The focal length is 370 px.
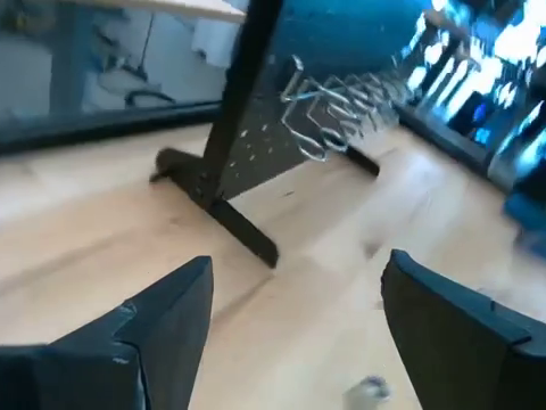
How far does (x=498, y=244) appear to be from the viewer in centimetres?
46.8

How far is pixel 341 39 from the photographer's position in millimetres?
275

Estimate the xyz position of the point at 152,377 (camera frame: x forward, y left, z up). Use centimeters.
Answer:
(6.5, 2.2, -3.1)

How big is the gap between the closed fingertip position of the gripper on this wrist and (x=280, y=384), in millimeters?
124

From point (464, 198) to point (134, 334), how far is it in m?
0.559

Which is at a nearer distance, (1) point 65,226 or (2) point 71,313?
(2) point 71,313

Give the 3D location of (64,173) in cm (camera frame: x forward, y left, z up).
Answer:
(24.8, 14.4, 2.2)

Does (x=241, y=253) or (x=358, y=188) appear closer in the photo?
(x=241, y=253)

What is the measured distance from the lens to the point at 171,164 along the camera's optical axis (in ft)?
0.960

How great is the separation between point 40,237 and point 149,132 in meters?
0.149

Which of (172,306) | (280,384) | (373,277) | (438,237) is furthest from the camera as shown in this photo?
(438,237)

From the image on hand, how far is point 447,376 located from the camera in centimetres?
7.4

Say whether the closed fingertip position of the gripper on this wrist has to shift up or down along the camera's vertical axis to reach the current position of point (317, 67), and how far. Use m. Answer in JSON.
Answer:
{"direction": "up", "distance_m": 0.121}

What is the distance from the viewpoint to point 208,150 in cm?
25.2

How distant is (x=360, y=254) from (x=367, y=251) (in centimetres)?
1.2

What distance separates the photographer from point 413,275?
0.293 feet

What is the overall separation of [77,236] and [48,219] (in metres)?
0.021

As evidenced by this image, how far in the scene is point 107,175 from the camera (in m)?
0.264

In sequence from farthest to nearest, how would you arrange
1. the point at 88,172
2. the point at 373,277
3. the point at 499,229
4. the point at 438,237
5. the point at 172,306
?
the point at 499,229
the point at 438,237
the point at 373,277
the point at 88,172
the point at 172,306

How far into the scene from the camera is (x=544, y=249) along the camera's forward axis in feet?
1.645

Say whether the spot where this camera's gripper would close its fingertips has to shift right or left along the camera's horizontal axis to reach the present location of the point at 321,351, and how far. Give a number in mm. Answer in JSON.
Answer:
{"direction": "right", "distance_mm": 24}

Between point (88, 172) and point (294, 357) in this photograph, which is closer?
point (294, 357)

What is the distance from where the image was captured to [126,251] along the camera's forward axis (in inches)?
8.85

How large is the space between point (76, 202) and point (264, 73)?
0.478ft

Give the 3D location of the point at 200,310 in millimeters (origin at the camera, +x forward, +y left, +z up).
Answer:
(95, 19, -27)

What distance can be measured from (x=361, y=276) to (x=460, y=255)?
0.164m

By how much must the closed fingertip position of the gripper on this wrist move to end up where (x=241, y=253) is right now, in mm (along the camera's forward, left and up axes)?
(157, 29, -15)
